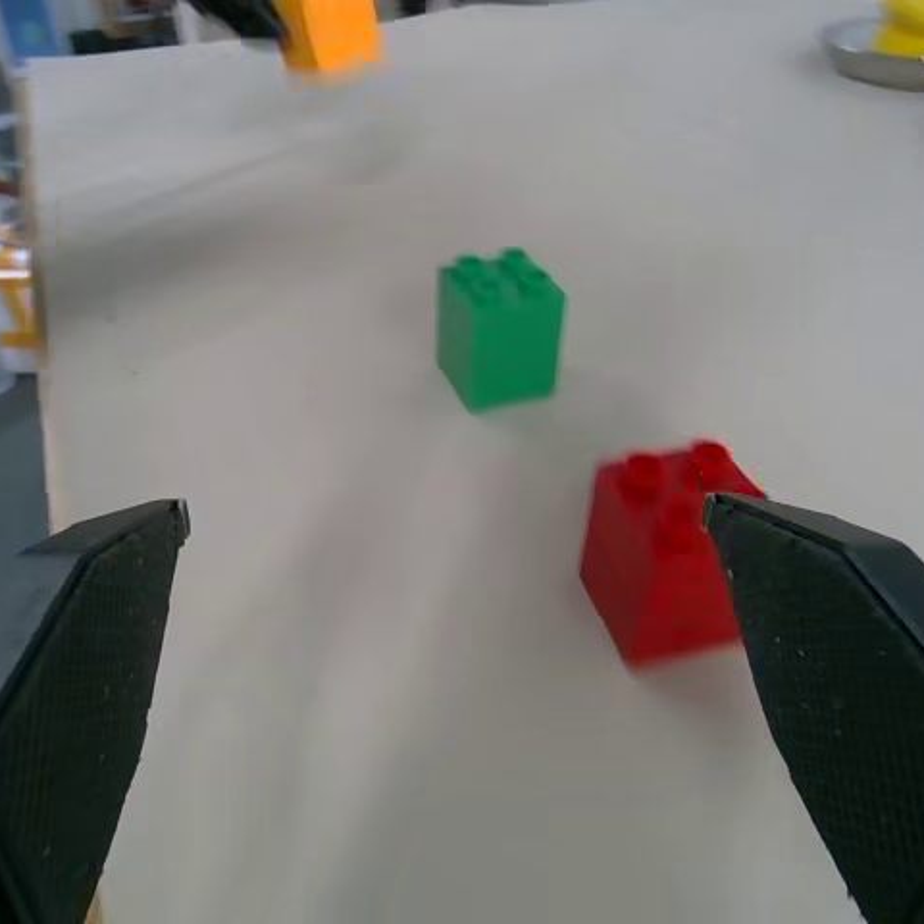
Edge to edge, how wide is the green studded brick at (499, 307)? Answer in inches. about 1.6 in
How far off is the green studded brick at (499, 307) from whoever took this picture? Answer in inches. about 9.0 in
